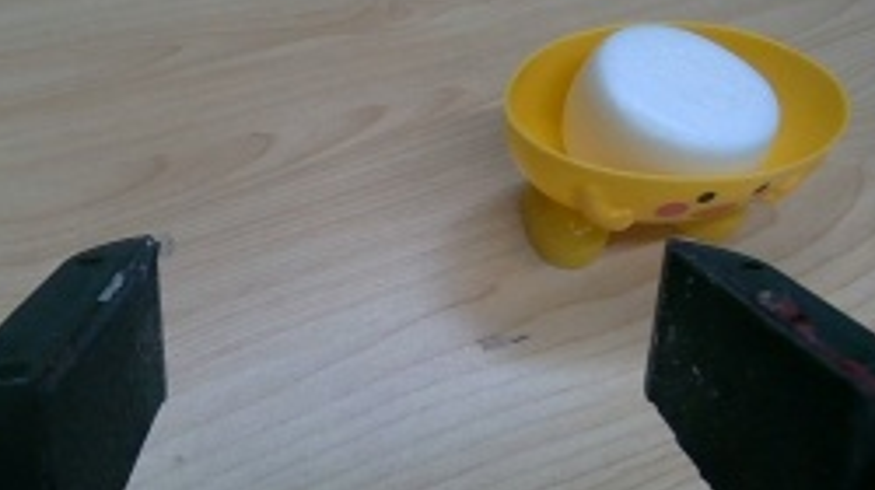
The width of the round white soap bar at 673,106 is 6.6 cm.
